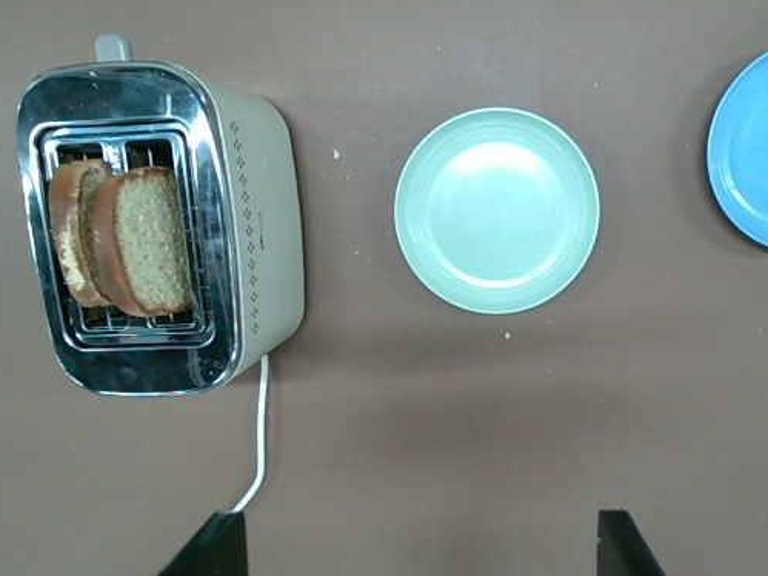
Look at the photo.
Panning which way, right or left, would bring the toaster through the centre of the view before it exits?
a: left
b: right
Answer:
a
Scanning the gripper right-to-left across the camera view, does it line up with the toaster after or before crossing where it is now?
a: after
b: before
Answer:
a
